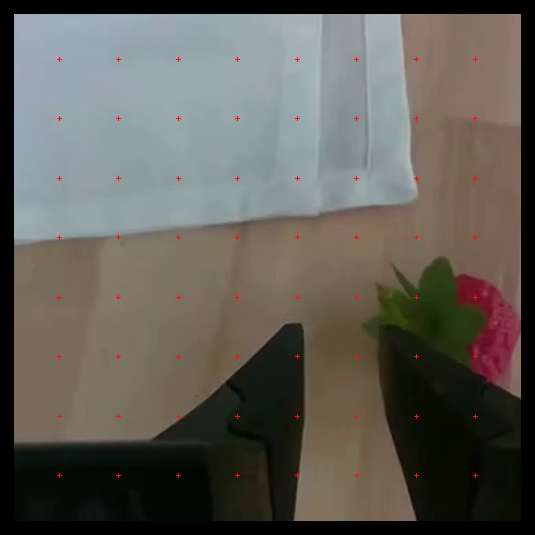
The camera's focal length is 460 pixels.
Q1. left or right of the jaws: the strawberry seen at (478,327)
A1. right

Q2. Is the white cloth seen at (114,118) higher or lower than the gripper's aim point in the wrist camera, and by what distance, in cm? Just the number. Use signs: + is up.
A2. 4.8

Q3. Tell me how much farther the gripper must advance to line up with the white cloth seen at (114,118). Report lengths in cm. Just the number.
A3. 6.4

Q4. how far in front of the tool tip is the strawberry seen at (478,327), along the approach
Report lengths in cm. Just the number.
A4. 2.6

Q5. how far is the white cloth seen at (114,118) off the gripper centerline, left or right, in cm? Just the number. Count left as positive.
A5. 7.5

